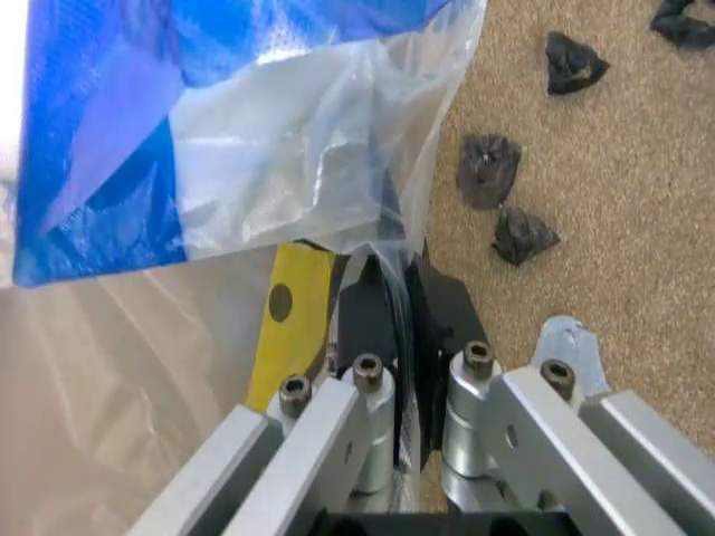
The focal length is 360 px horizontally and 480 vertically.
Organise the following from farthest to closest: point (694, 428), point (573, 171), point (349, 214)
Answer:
point (573, 171) → point (694, 428) → point (349, 214)

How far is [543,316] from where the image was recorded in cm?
32.3

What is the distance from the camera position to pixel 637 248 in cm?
30.4

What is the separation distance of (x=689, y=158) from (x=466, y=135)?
18.4 centimetres

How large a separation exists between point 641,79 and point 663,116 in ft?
0.104

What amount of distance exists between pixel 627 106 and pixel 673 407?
0.641 ft

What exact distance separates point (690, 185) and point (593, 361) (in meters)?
0.134

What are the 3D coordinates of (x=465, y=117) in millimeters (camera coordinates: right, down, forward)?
(116, -120, 379)

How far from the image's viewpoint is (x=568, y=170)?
33.3 cm

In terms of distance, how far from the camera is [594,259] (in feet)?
1.031

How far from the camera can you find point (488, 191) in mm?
358

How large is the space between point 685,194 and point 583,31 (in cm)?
14.5

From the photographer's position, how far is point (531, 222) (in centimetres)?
33.6

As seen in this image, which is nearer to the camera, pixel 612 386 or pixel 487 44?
pixel 612 386

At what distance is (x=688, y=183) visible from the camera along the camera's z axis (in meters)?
0.297

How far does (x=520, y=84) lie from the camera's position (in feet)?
1.188

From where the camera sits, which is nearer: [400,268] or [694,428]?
[400,268]

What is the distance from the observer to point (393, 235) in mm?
114

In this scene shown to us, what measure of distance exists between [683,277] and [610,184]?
78 millimetres

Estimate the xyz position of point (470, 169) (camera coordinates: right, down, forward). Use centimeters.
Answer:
(11.8, -7.8, 36.9)

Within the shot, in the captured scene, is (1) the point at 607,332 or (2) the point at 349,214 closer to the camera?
(2) the point at 349,214

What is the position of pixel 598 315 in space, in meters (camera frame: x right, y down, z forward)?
(0.208, 0.029, 0.307)

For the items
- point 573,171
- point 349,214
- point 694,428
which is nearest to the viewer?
point 349,214
